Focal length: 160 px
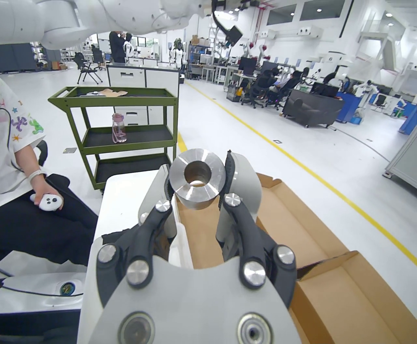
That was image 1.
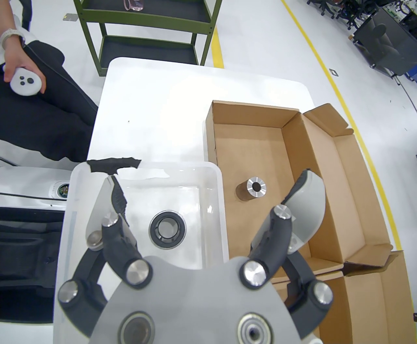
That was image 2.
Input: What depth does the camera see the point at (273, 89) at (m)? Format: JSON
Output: {"answer_m": 0.45}
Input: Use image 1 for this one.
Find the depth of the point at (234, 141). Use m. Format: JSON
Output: {"answer_m": 2.22}
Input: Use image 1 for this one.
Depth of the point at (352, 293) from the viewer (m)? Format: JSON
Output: {"answer_m": 0.32}
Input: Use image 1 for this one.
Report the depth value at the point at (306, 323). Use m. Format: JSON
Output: {"answer_m": 0.28}
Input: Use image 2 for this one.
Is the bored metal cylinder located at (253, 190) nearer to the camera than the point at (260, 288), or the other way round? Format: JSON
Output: {"answer": "point at (260, 288)"}
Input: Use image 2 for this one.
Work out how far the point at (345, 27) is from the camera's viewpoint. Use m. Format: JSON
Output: {"answer_m": 2.51}
